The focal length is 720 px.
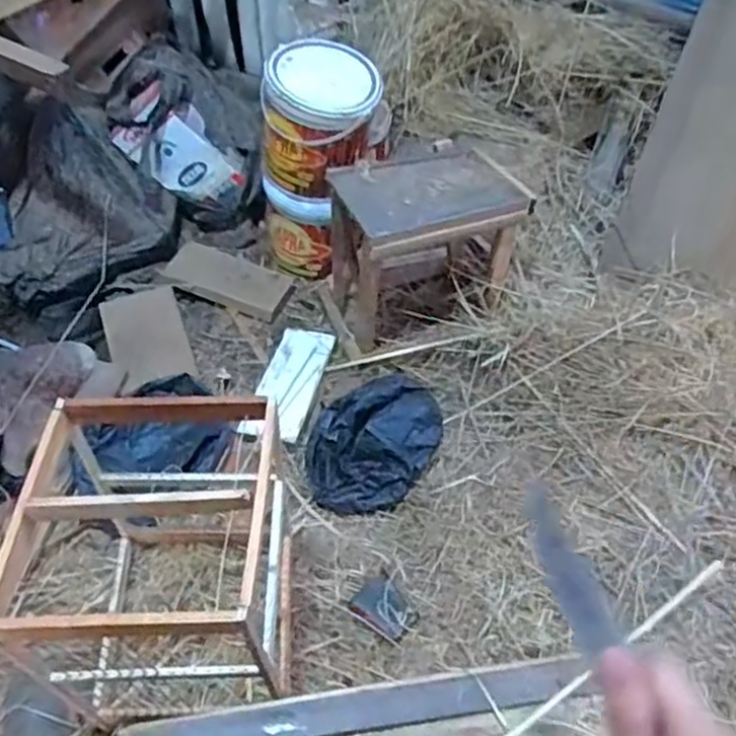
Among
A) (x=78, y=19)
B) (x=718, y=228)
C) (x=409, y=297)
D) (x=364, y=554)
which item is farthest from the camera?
(x=78, y=19)

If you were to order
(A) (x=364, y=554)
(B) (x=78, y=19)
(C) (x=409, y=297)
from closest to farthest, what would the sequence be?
1. (A) (x=364, y=554)
2. (C) (x=409, y=297)
3. (B) (x=78, y=19)

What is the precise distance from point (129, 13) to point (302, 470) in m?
1.124

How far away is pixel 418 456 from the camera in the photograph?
1041mm

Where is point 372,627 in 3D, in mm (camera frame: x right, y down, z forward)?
(6, 331, 919)

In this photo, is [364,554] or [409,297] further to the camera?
[409,297]

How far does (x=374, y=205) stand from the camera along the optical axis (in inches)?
40.66

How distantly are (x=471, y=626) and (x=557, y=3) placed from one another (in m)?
1.311

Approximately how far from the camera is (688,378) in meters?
1.065

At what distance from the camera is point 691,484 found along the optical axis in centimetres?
105.0

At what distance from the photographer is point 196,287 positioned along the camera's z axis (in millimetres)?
1290

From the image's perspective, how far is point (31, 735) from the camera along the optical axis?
78.9 cm

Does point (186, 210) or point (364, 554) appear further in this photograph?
point (186, 210)

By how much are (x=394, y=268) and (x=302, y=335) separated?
0.247 metres

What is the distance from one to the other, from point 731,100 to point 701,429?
0.487m

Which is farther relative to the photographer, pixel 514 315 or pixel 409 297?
pixel 409 297

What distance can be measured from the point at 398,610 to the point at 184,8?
55.25 inches

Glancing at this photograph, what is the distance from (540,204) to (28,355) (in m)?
0.932

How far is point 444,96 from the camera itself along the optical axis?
157.1cm

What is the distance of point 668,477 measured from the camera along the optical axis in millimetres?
1049

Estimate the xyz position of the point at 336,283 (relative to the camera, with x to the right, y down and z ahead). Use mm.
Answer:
(-55, -146, 1242)

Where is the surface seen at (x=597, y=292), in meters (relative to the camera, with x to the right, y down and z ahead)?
(0.366, -0.120, 1.146)

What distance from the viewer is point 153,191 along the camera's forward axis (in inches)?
52.67
